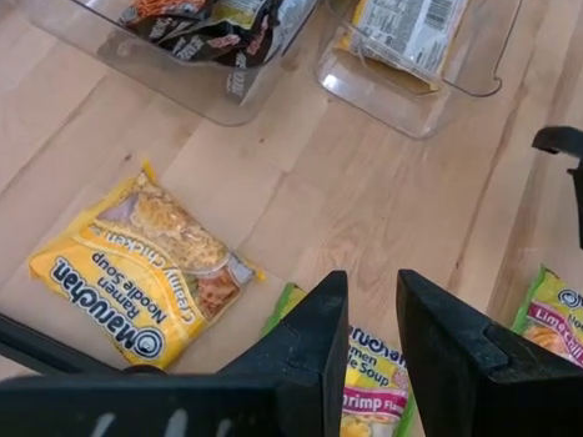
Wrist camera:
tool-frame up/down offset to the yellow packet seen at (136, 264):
down 79 mm
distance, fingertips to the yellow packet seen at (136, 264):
246 mm
